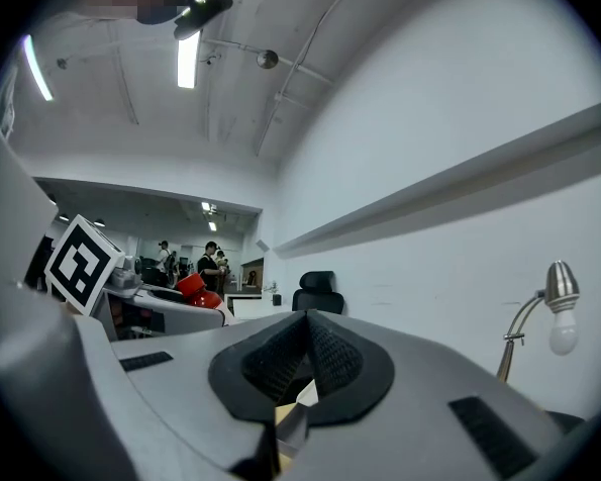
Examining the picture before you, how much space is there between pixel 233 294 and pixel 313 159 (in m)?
2.353

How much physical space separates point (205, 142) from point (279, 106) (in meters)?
1.513

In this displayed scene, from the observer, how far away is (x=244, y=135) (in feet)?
7.559

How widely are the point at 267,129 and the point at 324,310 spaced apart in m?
2.447

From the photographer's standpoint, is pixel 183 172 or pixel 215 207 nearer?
pixel 183 172

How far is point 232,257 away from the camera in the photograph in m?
5.745

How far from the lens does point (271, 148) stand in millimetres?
2376

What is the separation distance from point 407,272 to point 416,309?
0.188 metres

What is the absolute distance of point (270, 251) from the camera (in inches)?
91.72

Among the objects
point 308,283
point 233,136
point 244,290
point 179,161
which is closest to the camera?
point 308,283

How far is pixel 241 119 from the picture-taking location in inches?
77.35

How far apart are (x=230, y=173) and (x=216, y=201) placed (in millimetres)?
540

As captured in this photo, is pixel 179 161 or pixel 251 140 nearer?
pixel 179 161

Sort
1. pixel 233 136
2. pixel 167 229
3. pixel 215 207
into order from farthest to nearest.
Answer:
pixel 167 229
pixel 215 207
pixel 233 136

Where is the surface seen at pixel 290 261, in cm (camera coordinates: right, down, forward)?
(-13.5, 27.7, 202.5)

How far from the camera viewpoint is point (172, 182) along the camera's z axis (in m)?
1.873

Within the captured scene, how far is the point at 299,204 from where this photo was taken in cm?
157.3

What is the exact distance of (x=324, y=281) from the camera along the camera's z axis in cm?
113.3

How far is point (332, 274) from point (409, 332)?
2.200ft

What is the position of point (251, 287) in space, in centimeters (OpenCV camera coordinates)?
(-120.8, 114.7, 356.1)

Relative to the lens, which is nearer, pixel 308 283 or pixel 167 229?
pixel 308 283

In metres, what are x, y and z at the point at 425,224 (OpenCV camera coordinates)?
(0.595, -0.072, 0.598)

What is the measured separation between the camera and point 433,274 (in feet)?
1.766
